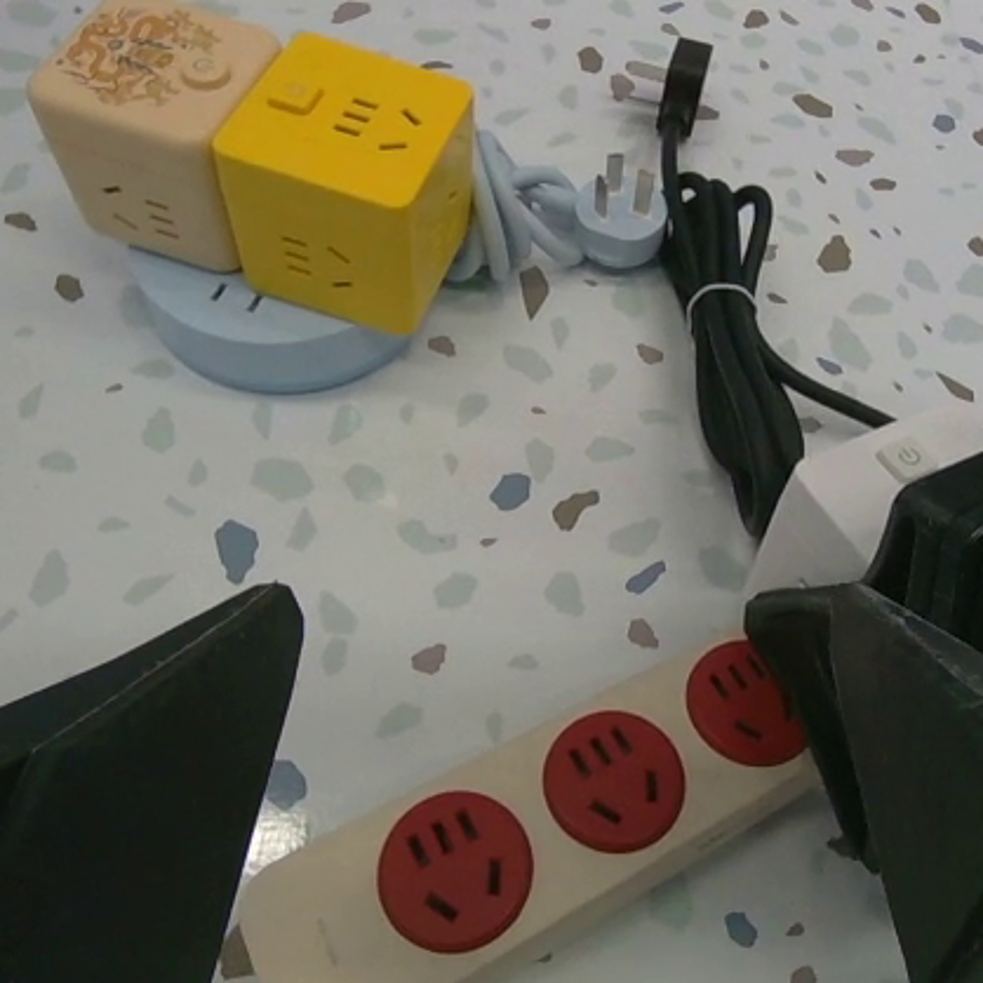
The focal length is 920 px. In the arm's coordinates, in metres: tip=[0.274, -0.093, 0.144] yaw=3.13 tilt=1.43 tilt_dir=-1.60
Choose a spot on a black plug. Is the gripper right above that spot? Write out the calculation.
Black plug: pixel (687, 59)
Where the gripper would land: (515, 766)
Gap right in the picture ≈ 0.056 m
Gap up in the picture ≈ 0.298 m
Picture right, in the arm's axes = (cos(yaw), sin(yaw)) = (cos(3.13), sin(3.13)) = (-1.000, 0.012)
Picture up, in the arm's axes = (-sin(yaw), cos(yaw)) = (-0.012, -1.000)
Move = gap right · picture right + gap up · picture up = 0.056 · (-1.000, 0.012) + 0.298 · (-0.012, -1.000) = (-0.060, -0.297) m
New position = tip + move = (0.274, -0.093) + (-0.060, -0.297) = (0.214, -0.390) m
Distance to move = √((-0.060)² + (-0.297)²) = 0.303 m
Lined up (within 0.02 m)? 0.303 ≥ 0.02, so no
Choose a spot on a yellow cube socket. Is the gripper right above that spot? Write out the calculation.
Yellow cube socket: pixel (344, 154)
Where the gripper would land: (515, 766)
Gap right in the picture ≈ -0.062 m
Gap up in the picture ≈ 0.151 m
Picture right, in the arm's axes = (cos(yaw), sin(yaw)) = (cos(3.13), sin(3.13)) = (-1.000, 0.012)
Picture up, in the arm's axes = (-sin(yaw), cos(yaw)) = (-0.012, -1.000)
Move = gap right · picture right + gap up · picture up = -0.062 · (-1.000, 0.012) + 0.151 · (-0.012, -1.000) = (0.060, -0.152) m
New position = tip + move = (0.274, -0.093) + (0.060, -0.152) = (0.334, -0.245) m
Distance to move = √(0.060² + (-0.152)²) = 0.163 m
Lined up (within 0.02 m)? 0.163 ≥ 0.02, so no
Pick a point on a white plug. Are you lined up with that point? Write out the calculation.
White plug: pixel (622, 222)
Where the gripper would land: (515, 766)
Gap right in the picture ≈ 0.029 m
Gap up in the picture ≈ 0.208 m
Picture right, in the arm's axes = (cos(yaw), sin(yaw)) = (cos(3.13), sin(3.13)) = (-1.000, 0.012)
Picture up, in the arm's axes = (-sin(yaw), cos(yaw)) = (-0.012, -1.000)
Move = gap right · picture right + gap up · picture up = 0.029 · (-1.000, 0.012) + 0.208 · (-0.012, -1.000) = (-0.031, -0.208) m
New position = tip + move = (0.274, -0.093) + (-0.031, -0.208) = (0.243, -0.301) m
Distance to move = √((-0.031)² + (-0.208)²) = 0.210 m
Lined up (within 0.02 m)? 0.210 ≥ 0.02, so no
